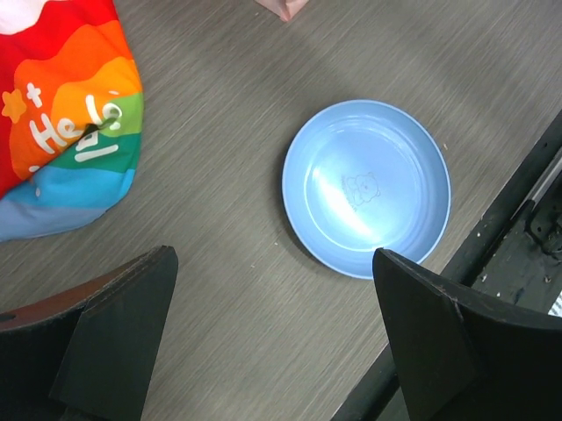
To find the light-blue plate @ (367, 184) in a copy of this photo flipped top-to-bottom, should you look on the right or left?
right
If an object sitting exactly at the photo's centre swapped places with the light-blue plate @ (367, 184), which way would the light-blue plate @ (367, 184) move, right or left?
left
